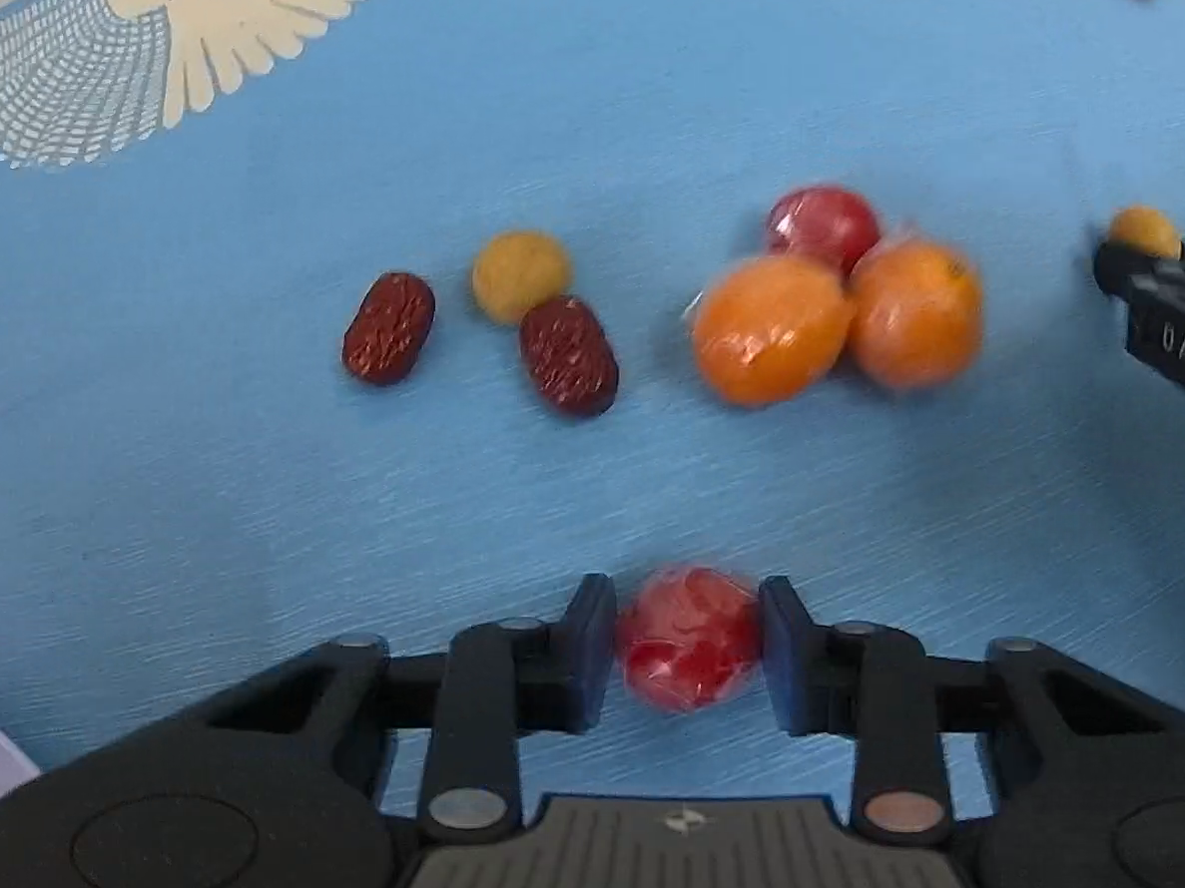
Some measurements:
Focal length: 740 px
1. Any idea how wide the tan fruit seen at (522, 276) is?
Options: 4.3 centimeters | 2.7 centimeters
2.7 centimeters
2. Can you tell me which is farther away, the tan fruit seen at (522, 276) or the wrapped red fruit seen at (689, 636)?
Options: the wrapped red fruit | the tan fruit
the tan fruit
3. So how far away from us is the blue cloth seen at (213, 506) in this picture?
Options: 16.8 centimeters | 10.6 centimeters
16.8 centimeters
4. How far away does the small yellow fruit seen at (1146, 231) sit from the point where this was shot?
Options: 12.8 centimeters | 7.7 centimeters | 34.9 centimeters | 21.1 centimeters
21.1 centimeters
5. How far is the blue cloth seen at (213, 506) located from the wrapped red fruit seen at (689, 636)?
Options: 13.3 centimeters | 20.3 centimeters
13.3 centimeters
